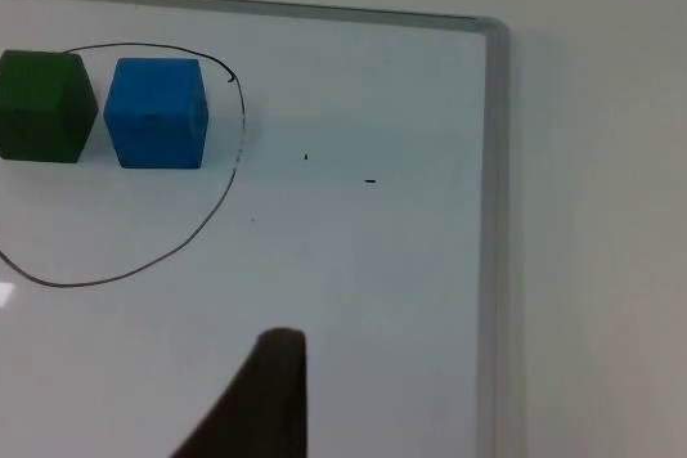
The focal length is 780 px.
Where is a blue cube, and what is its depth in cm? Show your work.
Location: (156, 116)
Opposite edges: (156, 58), (156, 167)
Span in pixels = 167 - 58 = 109 px
Real span ~ 6.7 cm
Depth = focal length * real span / span in pixels = 780 * 6.7 / 109 = 47.9 cm
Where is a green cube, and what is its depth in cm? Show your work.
Location: (36, 104)
Opposite edges: (33, 159), (39, 51)
Span in pixels = sqrt((39 - 33)**2 + (159 - 51)**2) = 108 px
Real span ~ 6.6 cm
Depth = focal length * real span / span in pixels = 780 * 6.6 / 108 = 47.7 cm
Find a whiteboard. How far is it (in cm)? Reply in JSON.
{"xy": [342, 238], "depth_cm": 45.4}
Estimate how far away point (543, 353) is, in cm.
40.8
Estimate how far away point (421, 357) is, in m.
0.403
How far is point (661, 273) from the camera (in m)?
0.442
